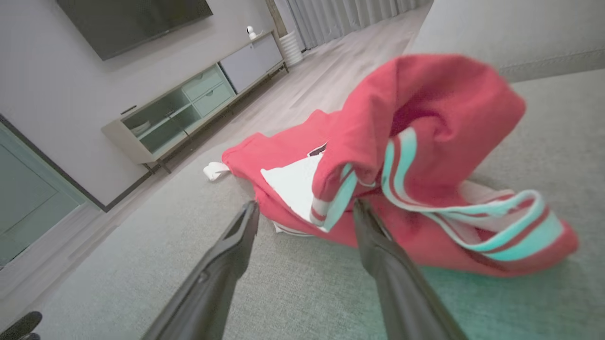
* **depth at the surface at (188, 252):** 9.7 in
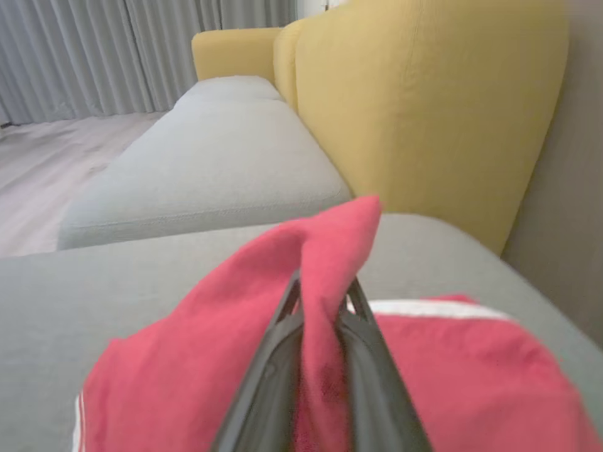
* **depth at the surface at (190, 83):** 126.9 in
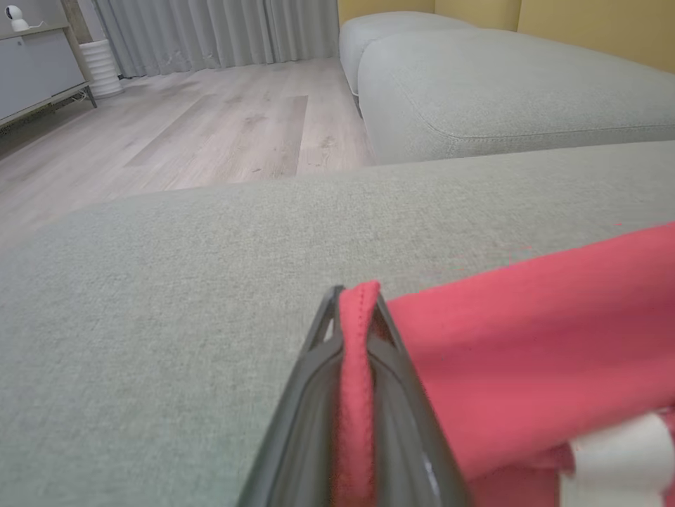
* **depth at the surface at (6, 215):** 45.6 in
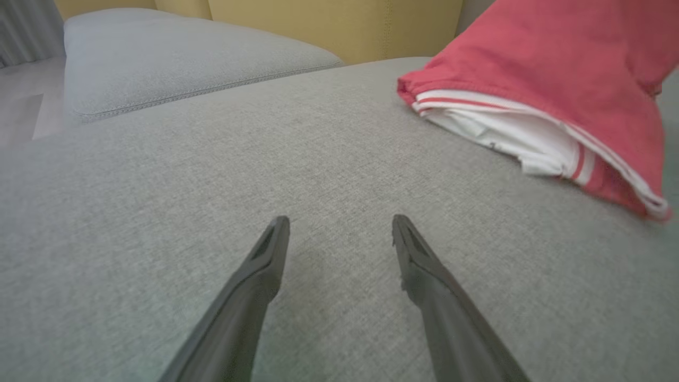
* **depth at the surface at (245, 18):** 38.7 in
